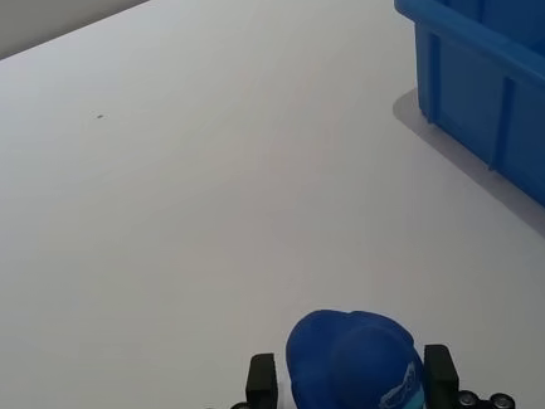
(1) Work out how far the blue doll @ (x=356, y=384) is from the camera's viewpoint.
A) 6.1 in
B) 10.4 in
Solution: A)
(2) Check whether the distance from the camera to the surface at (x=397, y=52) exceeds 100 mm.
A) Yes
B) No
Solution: A)
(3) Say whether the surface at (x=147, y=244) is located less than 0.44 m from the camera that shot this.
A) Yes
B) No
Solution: A)
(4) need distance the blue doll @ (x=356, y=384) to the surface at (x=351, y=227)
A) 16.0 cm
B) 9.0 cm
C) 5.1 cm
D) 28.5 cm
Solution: B)
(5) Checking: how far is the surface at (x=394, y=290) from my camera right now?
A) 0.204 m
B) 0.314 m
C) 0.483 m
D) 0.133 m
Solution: A)
